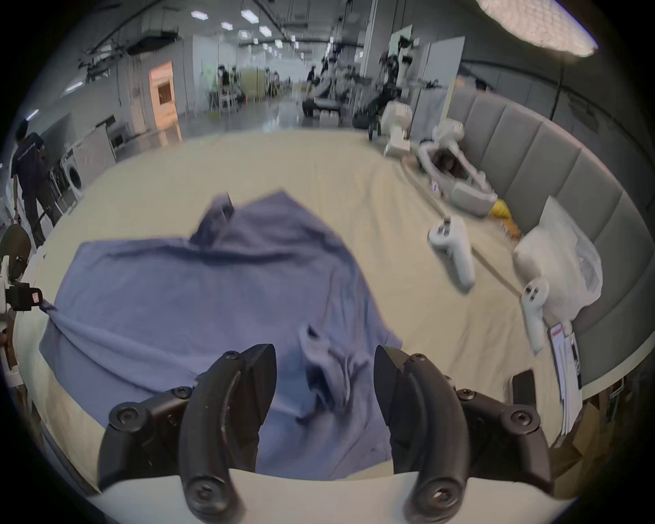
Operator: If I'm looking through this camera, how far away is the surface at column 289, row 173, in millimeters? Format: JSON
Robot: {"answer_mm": 404}
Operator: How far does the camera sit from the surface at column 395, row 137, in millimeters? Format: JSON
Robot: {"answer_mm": 532}
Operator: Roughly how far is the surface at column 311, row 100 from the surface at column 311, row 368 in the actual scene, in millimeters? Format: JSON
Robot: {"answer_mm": 3943}
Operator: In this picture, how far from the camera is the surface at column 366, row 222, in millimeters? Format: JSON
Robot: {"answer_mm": 317}
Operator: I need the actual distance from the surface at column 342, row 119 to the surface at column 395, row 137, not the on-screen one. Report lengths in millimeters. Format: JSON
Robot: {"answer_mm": 3001}
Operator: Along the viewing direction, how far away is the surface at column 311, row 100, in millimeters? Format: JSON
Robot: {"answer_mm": 2689}
